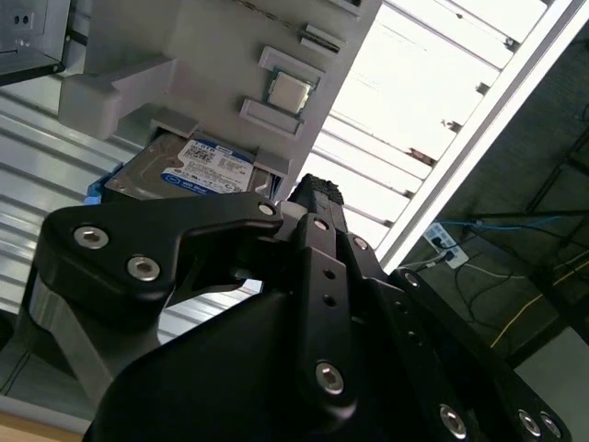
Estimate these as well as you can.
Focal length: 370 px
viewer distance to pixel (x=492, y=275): 56.7 in
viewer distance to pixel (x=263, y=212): 4.6 in
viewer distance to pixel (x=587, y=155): 46.6 in
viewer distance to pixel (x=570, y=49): 41.5 in
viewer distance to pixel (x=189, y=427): 2.1 in
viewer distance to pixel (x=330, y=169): 14.7 in
